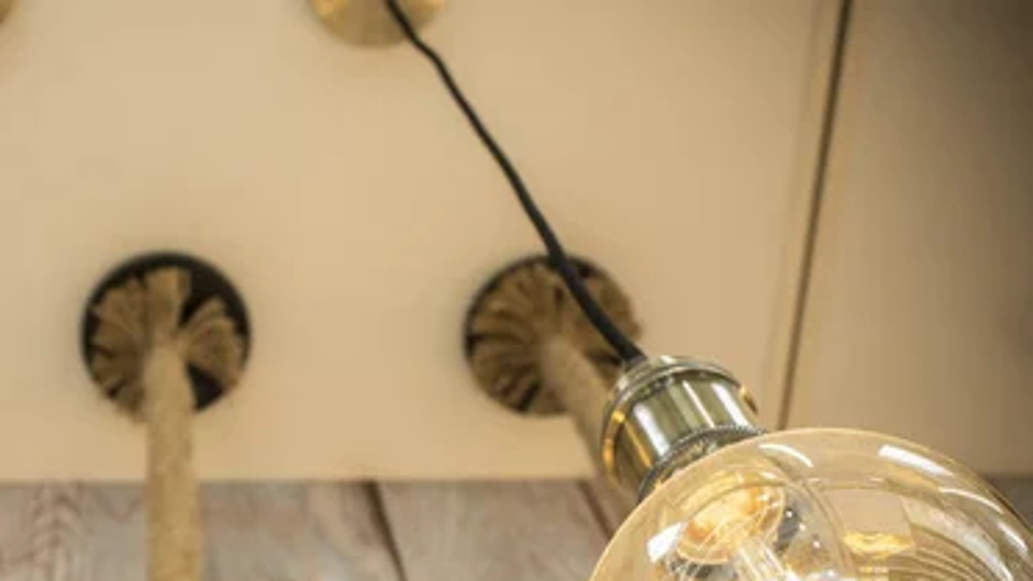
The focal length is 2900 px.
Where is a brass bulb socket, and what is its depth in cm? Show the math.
Pixel: (670, 421)
Edges: (601, 457), (742, 385)
Size in the image = sqrt((742 - 601)^2 + (457 - 385)^2) = 158 px
Physical size: about 4.7 cm
Depth = focal length * physical size / size in the image = 2900 * 4.7 / 158 = 86.3 cm
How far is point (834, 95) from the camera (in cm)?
112.0
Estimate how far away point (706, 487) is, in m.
0.781
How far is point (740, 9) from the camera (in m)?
1.107
